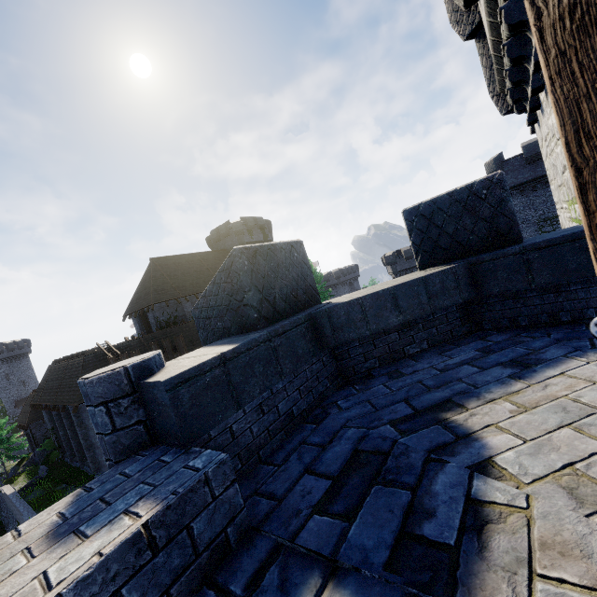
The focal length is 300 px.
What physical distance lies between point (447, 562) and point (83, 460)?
3233cm

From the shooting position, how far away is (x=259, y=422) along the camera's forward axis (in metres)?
2.76

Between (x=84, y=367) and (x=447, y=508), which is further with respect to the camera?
(x=84, y=367)

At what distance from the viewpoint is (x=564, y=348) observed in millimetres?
3004

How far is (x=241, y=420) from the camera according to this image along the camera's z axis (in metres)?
2.60

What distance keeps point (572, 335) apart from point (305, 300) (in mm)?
3019

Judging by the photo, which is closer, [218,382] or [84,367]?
[218,382]

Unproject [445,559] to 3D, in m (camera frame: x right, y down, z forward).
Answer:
(0.69, 1.23, 1.41)

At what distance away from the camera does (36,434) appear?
37.5m

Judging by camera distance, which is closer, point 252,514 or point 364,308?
point 252,514

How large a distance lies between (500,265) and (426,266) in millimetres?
1025

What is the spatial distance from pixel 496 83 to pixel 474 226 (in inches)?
197

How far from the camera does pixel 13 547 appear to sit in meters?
1.65

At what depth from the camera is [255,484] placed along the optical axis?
7.82 feet

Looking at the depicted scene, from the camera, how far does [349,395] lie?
352 cm

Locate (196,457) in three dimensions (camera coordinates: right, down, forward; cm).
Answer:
(-69, 108, 202)

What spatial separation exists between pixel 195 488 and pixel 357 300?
267cm

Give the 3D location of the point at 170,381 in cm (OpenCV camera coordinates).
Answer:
(-94, 62, 220)

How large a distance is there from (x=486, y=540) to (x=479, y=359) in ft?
7.44

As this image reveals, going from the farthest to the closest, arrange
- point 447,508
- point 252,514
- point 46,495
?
1. point 46,495
2. point 252,514
3. point 447,508

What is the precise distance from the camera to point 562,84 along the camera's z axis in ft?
2.27

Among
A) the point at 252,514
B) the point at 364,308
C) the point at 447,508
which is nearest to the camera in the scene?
the point at 447,508

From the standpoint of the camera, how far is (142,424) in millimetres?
2428
